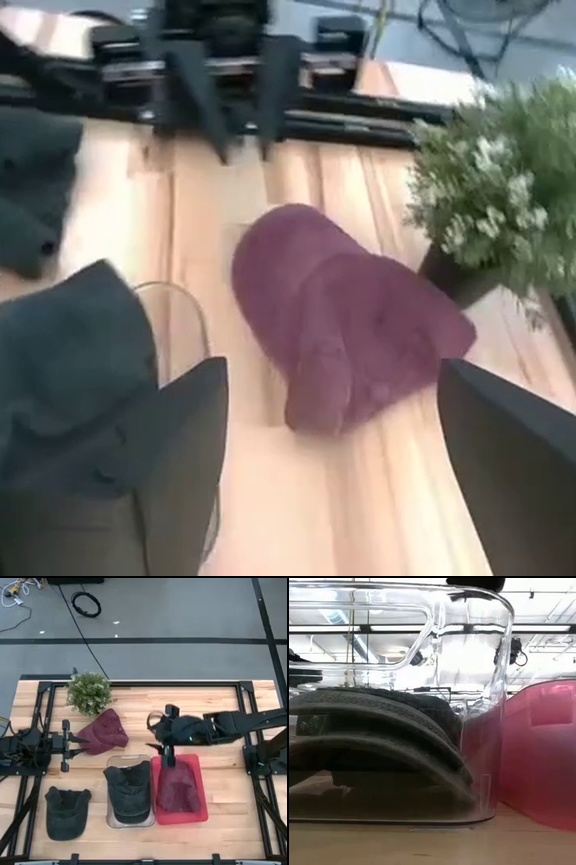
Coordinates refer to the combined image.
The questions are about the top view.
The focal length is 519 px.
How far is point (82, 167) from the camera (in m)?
0.500
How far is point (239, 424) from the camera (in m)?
0.400
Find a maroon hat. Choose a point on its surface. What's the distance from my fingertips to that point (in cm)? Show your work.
Where the fingertips would meet: pixel (337, 379), depth ≈ 10.9 cm
Maroon hat: pixel (339, 320), depth ≈ 41.4 cm
Ahead = object depth - fingertip depth = 41.4 - 10.9 = 30.5 cm
Right of the fingertips ≈ 3.2 cm
Down from the fingertips ≈ 0.5 cm
Distance = √(ahead² + right² + down²) = √(30.5² + 3.2² + 0.5²) = 30.7 cm
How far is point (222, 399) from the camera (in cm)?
9.6
